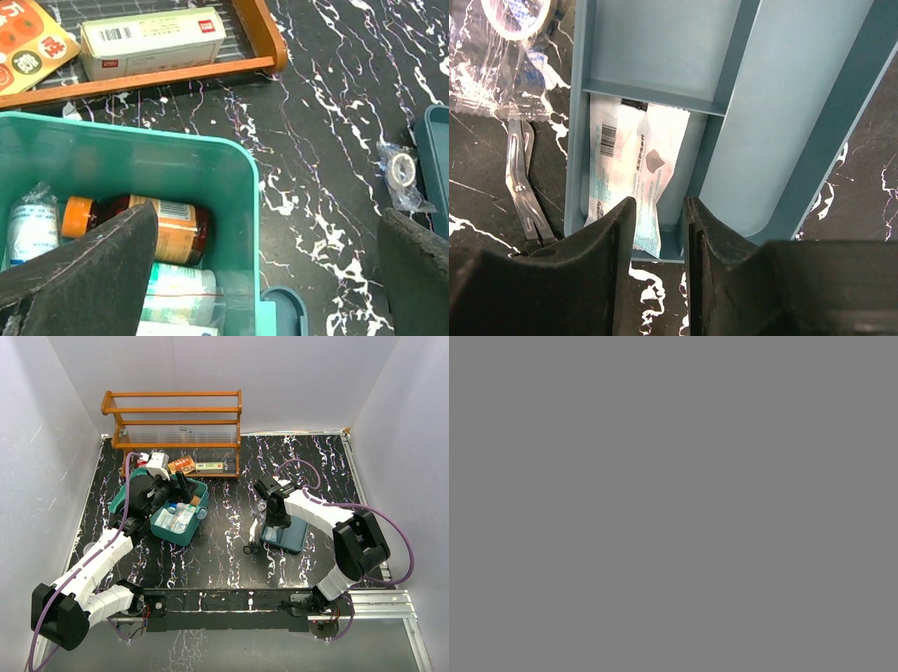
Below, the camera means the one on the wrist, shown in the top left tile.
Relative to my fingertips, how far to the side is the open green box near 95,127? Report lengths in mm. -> Left 95 millimetres.
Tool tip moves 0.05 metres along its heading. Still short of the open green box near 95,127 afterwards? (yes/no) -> Yes.
